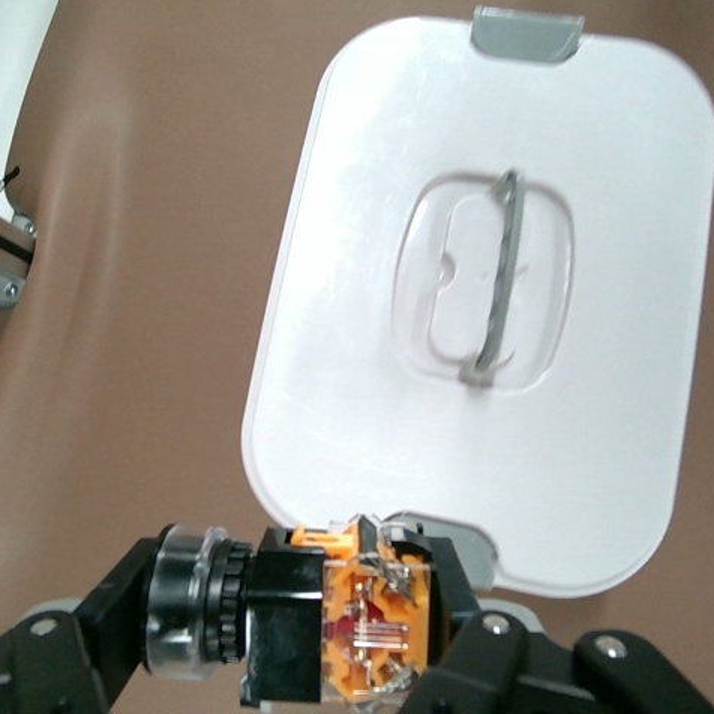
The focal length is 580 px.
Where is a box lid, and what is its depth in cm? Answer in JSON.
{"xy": [513, 207], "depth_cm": 32.4}
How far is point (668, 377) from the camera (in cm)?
31.4
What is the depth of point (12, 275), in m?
0.500
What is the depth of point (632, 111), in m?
0.337
